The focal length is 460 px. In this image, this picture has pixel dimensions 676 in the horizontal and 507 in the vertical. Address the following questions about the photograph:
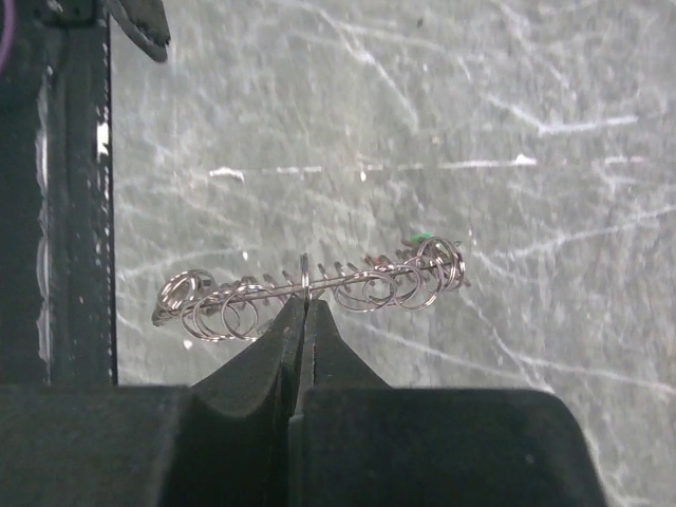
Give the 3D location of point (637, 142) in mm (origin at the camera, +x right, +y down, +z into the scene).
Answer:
(305, -114, 473)

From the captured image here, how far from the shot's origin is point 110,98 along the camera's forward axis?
461 mm

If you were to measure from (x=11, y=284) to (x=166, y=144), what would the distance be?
21.2 centimetres

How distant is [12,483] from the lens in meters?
0.029

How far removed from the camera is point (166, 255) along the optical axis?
0.460 m

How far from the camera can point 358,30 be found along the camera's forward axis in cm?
46.7

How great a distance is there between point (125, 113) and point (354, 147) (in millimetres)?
238

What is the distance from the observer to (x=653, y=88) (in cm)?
47.4

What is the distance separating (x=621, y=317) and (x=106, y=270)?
1.723 feet

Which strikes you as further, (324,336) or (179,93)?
(179,93)

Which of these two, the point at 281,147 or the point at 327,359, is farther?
the point at 281,147

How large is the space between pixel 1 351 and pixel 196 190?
0.839ft

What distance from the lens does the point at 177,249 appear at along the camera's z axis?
0.460 meters

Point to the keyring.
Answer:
(312,283)

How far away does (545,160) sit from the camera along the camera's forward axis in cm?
47.0

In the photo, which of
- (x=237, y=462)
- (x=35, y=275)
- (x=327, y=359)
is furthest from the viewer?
(x=35, y=275)

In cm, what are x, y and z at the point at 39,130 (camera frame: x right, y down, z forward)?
(-30.5, -12.5, 45.4)

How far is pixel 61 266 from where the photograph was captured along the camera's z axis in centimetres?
45.4
